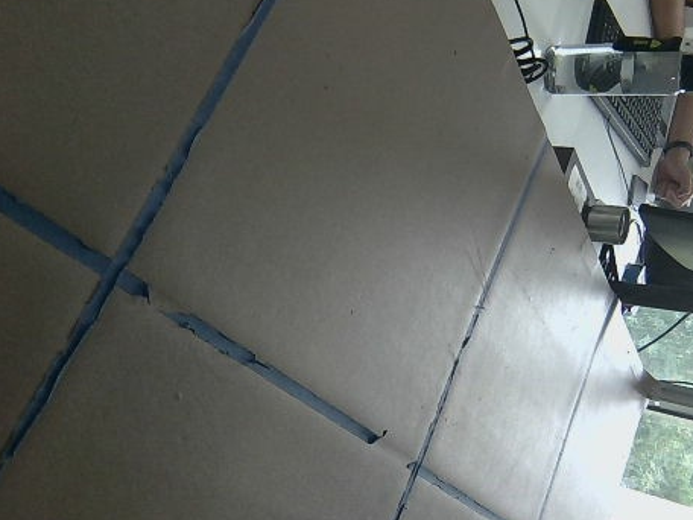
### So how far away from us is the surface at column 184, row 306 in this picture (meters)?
Roughly 0.414m from the viewpoint.

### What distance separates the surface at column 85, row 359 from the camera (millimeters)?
The depth is 368mm.

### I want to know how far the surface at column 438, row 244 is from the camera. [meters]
It's about 0.635m away.

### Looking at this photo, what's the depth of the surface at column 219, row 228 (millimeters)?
Roughly 428mm from the viewpoint.

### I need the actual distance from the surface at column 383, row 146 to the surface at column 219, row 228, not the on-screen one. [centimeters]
It comes to 17.5cm.

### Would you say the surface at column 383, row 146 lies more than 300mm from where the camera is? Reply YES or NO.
YES

